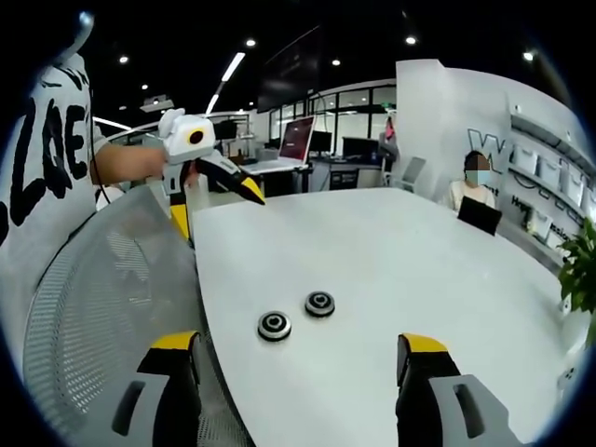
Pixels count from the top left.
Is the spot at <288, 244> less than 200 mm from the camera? nope
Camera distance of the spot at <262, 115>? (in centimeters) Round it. 428 cm
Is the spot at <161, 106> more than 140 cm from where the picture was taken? yep
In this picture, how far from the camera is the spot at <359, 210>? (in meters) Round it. 0.68 m
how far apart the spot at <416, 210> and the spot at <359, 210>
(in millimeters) 301 mm
